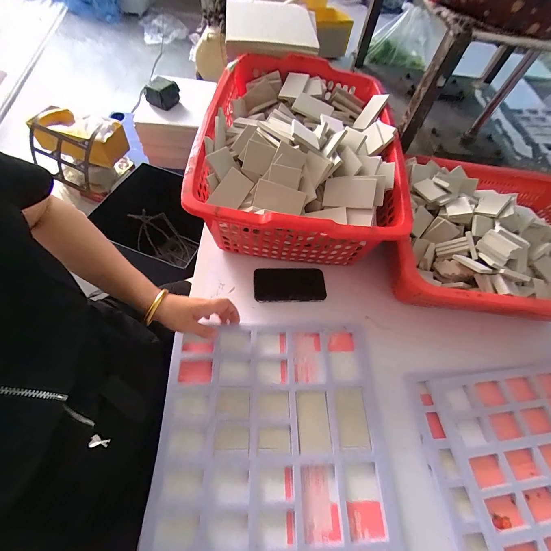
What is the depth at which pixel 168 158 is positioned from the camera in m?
1.427

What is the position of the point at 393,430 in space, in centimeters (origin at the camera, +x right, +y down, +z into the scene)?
(19.8, 26.0, 44.9)

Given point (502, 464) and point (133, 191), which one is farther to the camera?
point (133, 191)

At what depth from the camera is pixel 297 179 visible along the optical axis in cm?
49.6

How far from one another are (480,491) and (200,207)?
0.603 meters

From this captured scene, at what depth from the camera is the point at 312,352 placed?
1.643 ft

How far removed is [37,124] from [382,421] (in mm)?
1470

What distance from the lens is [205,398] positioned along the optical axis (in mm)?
433

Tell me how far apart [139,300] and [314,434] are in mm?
343

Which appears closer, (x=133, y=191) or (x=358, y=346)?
(x=358, y=346)

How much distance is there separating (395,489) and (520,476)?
201 mm

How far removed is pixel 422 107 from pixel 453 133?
11.06 inches

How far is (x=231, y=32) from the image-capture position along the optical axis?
0.655 metres

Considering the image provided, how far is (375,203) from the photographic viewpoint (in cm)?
47.5

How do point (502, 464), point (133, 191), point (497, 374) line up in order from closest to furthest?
1. point (502, 464)
2. point (497, 374)
3. point (133, 191)

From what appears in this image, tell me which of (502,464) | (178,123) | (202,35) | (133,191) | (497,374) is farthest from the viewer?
(202,35)

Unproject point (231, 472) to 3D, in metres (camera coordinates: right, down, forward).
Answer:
(-0.066, 0.290, 0.396)

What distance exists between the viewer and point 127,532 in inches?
15.39

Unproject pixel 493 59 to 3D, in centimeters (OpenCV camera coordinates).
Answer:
(73.0, -72.4, 89.6)

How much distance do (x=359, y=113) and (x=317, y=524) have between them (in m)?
0.831

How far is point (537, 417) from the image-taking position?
0.467 meters

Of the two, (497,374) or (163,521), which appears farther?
(497,374)

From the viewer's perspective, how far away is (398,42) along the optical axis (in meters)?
0.982
